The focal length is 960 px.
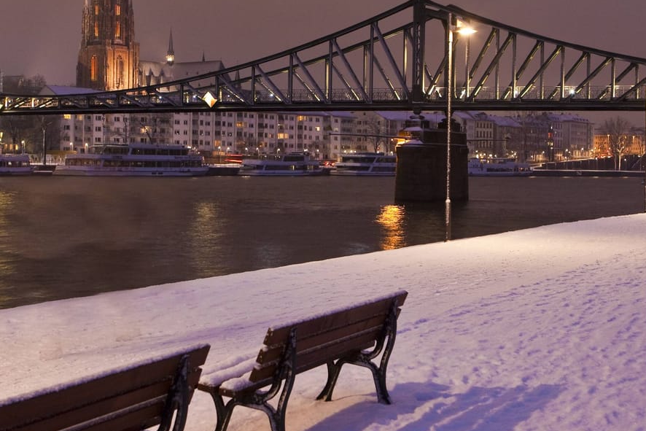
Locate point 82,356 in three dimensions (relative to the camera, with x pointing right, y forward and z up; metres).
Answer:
(-2.36, 9.62, -1.39)

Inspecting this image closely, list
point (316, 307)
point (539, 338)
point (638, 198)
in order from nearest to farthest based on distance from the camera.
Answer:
point (539, 338), point (316, 307), point (638, 198)

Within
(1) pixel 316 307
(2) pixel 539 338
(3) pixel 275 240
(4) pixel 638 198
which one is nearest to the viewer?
(2) pixel 539 338

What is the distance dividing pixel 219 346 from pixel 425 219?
34609 millimetres

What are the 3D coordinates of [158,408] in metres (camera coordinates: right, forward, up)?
(-0.88, 5.26, -1.03)

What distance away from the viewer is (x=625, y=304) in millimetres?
12190

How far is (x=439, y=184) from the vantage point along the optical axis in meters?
59.7

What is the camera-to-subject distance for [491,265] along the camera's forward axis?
17.2 m

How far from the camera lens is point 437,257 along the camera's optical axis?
19222mm

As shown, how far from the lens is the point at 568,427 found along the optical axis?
6569mm

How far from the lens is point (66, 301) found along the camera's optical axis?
45.0ft

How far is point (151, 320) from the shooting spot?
1189cm

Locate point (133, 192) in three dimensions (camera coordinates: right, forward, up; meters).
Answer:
(-14.89, 76.44, 1.81)

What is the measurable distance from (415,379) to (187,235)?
2618cm

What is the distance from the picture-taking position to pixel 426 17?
254 feet

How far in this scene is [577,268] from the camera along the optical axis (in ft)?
54.4

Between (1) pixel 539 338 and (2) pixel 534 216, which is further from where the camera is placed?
(2) pixel 534 216

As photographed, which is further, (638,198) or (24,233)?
(638,198)

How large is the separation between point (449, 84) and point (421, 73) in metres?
37.0

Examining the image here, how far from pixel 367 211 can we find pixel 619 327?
1597 inches

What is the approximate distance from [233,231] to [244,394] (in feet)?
98.8

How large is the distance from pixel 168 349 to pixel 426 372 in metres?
2.88

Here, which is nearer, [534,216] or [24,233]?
[24,233]
